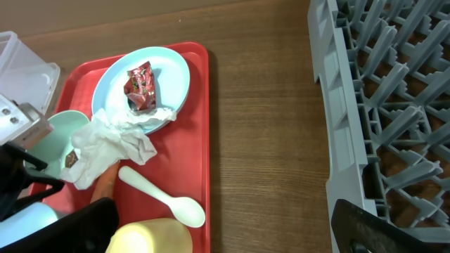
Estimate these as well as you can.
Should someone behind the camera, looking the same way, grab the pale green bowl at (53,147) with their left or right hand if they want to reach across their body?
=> right
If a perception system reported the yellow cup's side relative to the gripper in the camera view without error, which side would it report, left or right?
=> left
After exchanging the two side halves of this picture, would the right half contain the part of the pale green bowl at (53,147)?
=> yes
